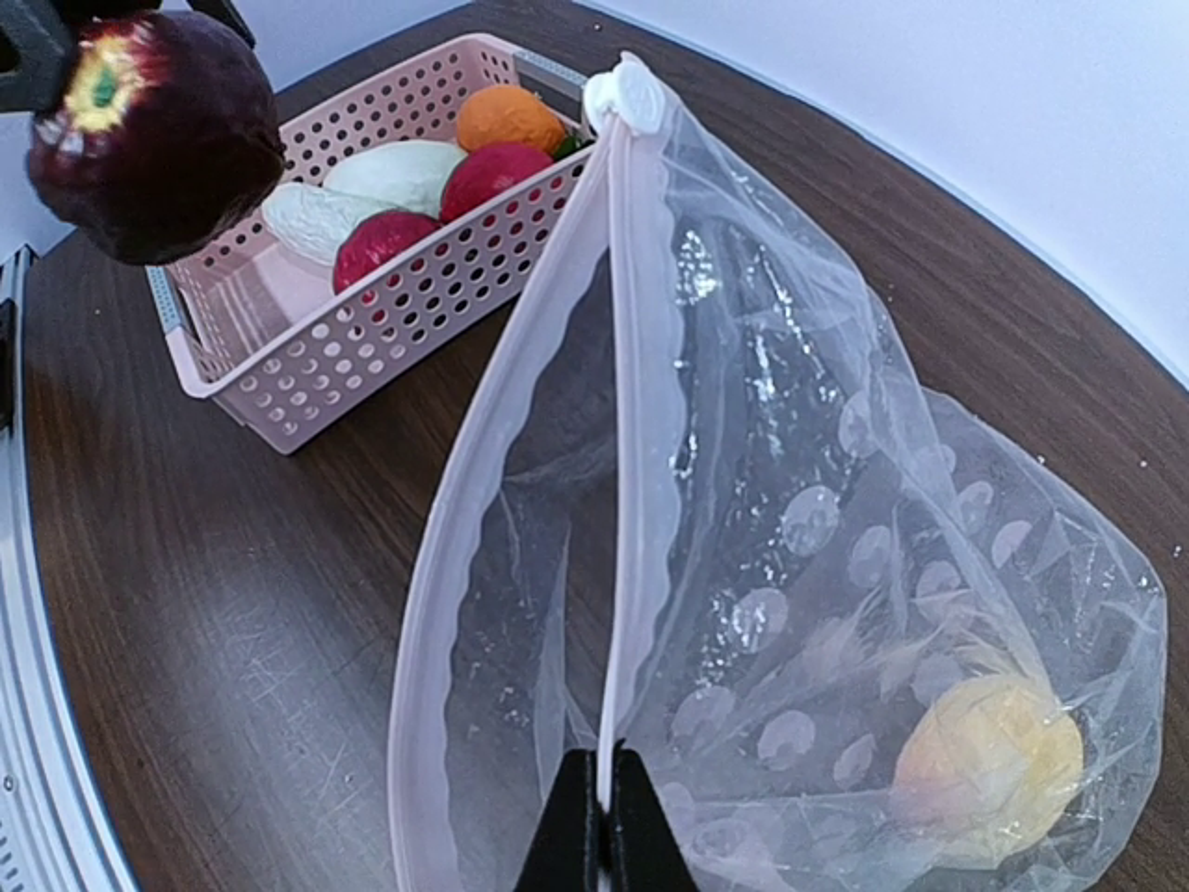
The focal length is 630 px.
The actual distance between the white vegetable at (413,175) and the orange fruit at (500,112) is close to 7.1 cm.
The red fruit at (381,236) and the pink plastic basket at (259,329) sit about 13.4 cm from each other.
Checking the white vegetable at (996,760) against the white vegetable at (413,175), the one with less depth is the white vegetable at (996,760).
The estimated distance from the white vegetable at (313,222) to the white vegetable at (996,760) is 48.1 cm.
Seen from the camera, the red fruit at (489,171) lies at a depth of 33.5 cm.
